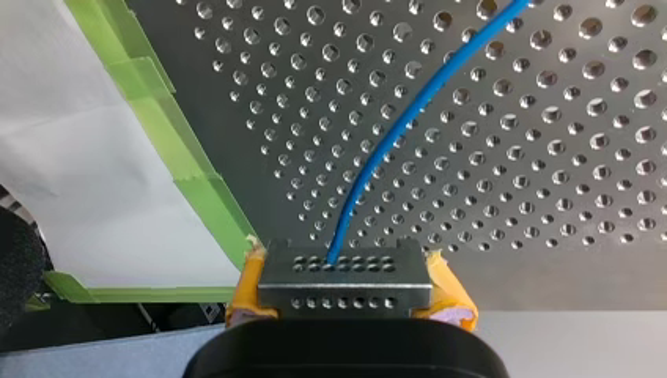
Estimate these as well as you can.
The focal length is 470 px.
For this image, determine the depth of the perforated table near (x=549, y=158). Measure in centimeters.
The distance between the lens and the perforated table near (x=549, y=158) is 25.6 cm.
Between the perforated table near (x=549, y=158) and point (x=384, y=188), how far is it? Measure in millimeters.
Going straight from point (x=384, y=188) to the perforated table near (x=549, y=158) covers 98 mm.
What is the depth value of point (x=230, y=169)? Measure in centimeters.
From where the picture was taken, point (x=230, y=169) is about 33.4 cm away.
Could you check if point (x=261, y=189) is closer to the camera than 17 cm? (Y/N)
N
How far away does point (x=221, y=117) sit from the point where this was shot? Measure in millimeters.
From the lens, point (x=221, y=117) is about 304 mm away.
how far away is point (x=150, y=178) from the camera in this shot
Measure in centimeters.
The depth of point (x=150, y=178) is 36.7 cm.
